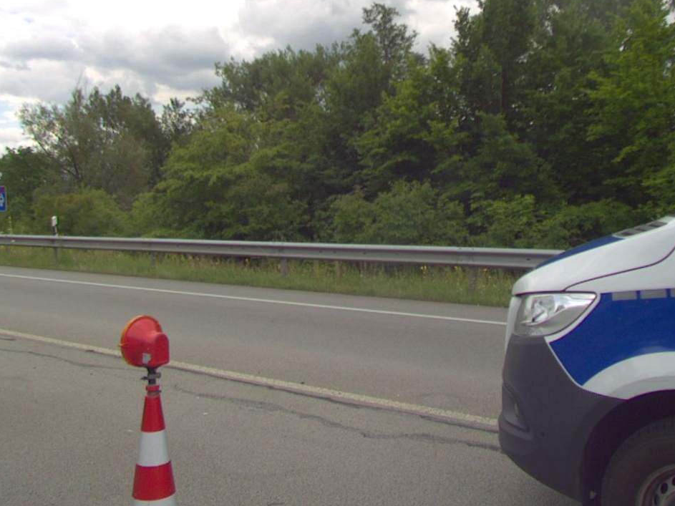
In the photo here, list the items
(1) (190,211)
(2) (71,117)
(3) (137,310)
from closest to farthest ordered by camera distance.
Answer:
(3) (137,310)
(1) (190,211)
(2) (71,117)

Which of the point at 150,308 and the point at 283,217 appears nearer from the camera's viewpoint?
the point at 150,308

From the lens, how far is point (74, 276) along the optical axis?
15979mm

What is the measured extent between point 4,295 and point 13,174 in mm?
44530

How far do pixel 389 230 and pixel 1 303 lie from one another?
815cm

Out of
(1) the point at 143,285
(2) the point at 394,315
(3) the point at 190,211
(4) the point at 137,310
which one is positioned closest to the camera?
(2) the point at 394,315

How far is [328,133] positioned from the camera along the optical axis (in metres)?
21.9

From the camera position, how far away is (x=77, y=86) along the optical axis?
52.2 m

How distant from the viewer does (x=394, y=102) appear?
1916 cm

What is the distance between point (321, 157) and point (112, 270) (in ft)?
28.5

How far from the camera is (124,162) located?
166 feet

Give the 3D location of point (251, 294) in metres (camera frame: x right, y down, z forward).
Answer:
(-1.50, 0.69, 12.44)

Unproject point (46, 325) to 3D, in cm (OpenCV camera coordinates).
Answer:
(-383, 92, 939)

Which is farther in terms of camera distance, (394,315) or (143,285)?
(143,285)

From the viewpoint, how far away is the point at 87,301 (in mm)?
11659

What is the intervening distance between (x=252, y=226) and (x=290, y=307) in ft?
28.7

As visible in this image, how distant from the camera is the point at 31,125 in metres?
49.6

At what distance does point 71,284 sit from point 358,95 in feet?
35.0

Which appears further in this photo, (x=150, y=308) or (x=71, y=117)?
(x=71, y=117)

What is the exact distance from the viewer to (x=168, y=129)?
258 feet

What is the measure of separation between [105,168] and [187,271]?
118 ft

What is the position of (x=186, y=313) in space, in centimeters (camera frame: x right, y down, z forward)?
(-213, 83, 1009)

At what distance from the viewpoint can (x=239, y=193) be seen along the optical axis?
1933 cm
